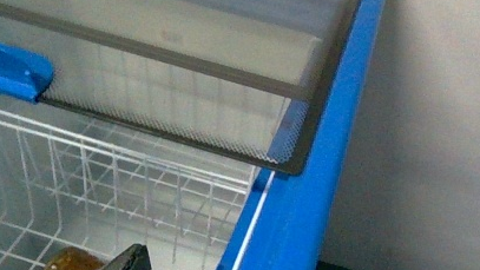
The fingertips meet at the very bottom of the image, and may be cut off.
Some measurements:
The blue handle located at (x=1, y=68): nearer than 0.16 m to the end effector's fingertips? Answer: No
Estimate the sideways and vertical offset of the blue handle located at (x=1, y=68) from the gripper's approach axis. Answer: Left: 0.231 m, then down: 0.047 m
